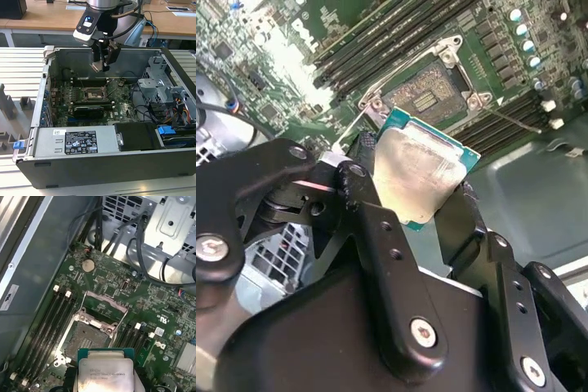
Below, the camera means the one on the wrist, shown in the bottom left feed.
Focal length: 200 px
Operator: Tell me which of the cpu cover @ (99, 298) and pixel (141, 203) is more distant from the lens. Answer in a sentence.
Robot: Looking at the cpu cover @ (99, 298) and pixel (141, 203), the one further back is the cpu cover @ (99, 298).
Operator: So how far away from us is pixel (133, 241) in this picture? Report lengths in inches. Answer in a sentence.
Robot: From the viewpoint of this photo, pixel (133, 241) is 13.2 in away.
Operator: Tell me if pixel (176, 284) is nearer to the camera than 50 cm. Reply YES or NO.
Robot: YES
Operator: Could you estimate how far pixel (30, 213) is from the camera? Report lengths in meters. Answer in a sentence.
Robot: The camera sees pixel (30, 213) at a depth of 0.171 m.
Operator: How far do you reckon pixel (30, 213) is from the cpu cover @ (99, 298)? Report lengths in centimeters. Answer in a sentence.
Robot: As the crow flies, pixel (30, 213) to the cpu cover @ (99, 298) is 17.3 cm.
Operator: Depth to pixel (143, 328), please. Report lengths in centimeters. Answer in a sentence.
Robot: Relative to the camera, pixel (143, 328) sits at a depth of 29.0 cm.
